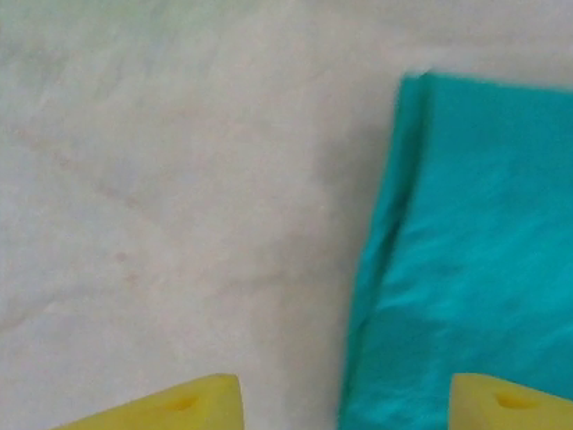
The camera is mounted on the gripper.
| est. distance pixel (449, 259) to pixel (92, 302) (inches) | 3.7 |
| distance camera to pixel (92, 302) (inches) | 6.0 |
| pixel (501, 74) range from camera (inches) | 5.2 |
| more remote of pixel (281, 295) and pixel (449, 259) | pixel (281, 295) |
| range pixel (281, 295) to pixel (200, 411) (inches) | 2.6 |
